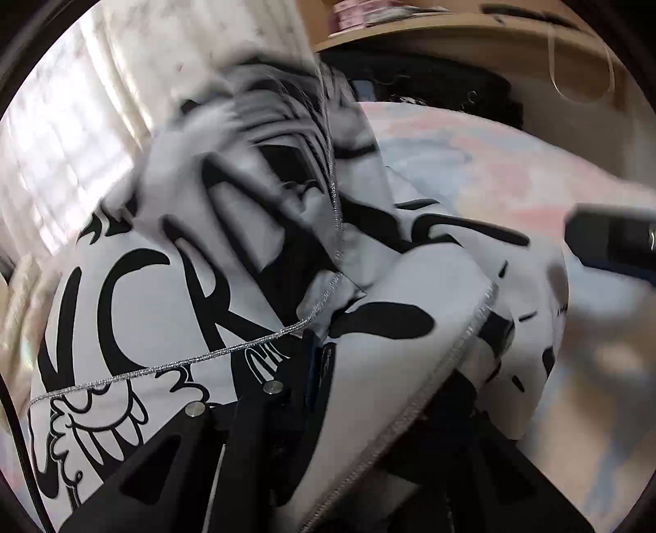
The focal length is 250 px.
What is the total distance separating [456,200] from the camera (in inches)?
7.56

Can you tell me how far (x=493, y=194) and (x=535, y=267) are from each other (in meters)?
0.089

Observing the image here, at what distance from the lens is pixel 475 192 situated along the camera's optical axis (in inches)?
7.62

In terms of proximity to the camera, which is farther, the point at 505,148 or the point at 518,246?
the point at 505,148

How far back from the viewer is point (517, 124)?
20.16 inches

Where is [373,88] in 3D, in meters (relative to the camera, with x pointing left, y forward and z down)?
(-0.176, 0.742, -0.711)

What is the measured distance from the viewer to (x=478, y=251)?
15.2cm

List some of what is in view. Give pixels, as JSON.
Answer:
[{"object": "black-and-white shirt", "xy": [172, 296]}]

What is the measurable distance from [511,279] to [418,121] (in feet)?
1.050

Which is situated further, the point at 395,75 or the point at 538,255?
the point at 395,75

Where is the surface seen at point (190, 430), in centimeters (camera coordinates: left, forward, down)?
(3.8, 5.3, 4.3)

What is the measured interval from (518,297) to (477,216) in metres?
0.080

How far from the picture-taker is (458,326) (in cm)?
7.0

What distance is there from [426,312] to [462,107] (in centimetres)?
77.6

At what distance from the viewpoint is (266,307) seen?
0.124 metres

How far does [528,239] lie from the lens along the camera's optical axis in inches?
5.73

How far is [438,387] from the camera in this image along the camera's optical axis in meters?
0.061

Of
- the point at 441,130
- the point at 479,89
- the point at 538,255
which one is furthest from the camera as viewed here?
the point at 479,89
